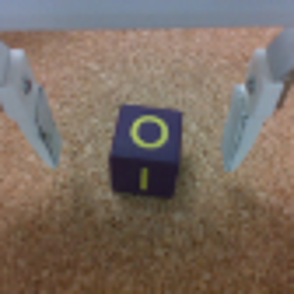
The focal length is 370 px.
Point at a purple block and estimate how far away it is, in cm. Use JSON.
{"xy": [148, 155], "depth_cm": 17.6}
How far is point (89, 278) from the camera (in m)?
0.174
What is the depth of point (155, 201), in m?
0.200
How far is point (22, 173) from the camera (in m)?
0.207
